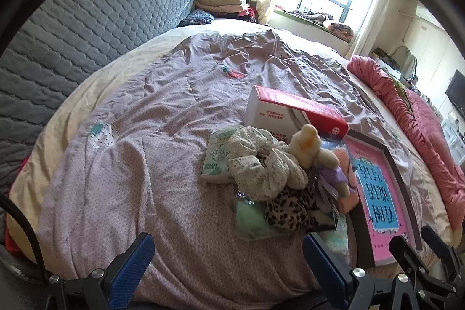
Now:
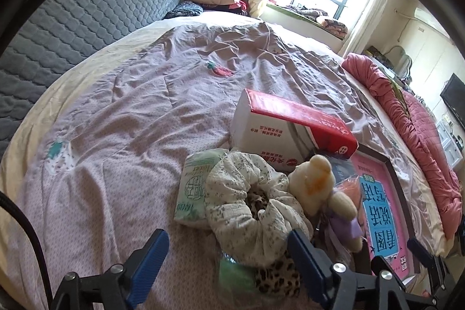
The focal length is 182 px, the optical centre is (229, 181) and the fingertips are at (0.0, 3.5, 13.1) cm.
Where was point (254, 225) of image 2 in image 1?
[262, 169]
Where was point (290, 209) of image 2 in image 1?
[287, 158]
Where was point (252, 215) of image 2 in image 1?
[261, 164]
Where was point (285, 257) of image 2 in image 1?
[287, 197]
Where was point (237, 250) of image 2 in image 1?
[251, 188]
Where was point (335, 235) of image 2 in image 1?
[325, 180]
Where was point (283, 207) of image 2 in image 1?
[281, 154]
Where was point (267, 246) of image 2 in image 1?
[272, 181]
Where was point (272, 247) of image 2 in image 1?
[275, 179]
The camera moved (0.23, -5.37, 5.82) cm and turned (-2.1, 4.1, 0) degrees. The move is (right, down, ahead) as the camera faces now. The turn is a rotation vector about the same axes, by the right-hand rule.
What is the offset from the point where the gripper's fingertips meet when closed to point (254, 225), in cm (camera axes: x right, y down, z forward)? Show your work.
In image 1: (262, 169)
Lens distortion: small
Without the rotation = (262, 169) rotated by (2.1, -4.1, 0) degrees = (249, 162)
Disparity in y = 162 - 225 = -63 px
Pixels from centre = 162 - 181 = -19 px
Depth = (focal length · move down - pixels from centre · move ahead) / disparity = (182 · (-5.37) - (-19) · 5.82) / (-63) = (-977.34 - (-110.58)) / (-63) = -866.76 / (-63) = 13.8 cm
Right of the camera = (x - centre x) · depth / focal length = (254 - 229) · 13.8 / 182 = 1.9 cm
Down from the camera = (y - centre y) · depth / focal length = (225 - 181) · 13.8 / 182 = 3.3 cm
Offset = (right, down, depth) - fingertips = (1.9, 3.3, 13.8) - (0.0, 3.5, 13.1) = (1.9, -0.2, 0.7) cm
Is that point where the fingertips would close? maybe
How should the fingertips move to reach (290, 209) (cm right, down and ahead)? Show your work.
In image 1: (287, 158)
Lens distortion: small
Without the rotation = (287, 158) rotated by (2.1, -4.1, 0) degrees = (273, 152)
Disparity in y = 152 - 209 = -57 px
Pixels from centre = 152 - 181 = -29 px
Depth = (focal length · move down - pixels from centre · move ahead) / disparity = (182 · (-5.37) - (-29) · 5.82) / (-57) = (-977.34 - (-168.78)) / (-57) = -808.56 / (-57) = 14.2 cm
Right of the camera = (x - centre x) · depth / focal length = (290 - 229) · 14.2 / 182 = 4.8 cm
Down from the camera = (y - centre y) · depth / focal length = (209 - 181) · 14.2 / 182 = 2.2 cm
Offset = (right, down, depth) - fingertips = (4.8, 2.2, 14.2) - (0.0, 3.5, 13.1) = (4.8, -1.3, 1.1) cm
Is that point where the fingertips would close? maybe
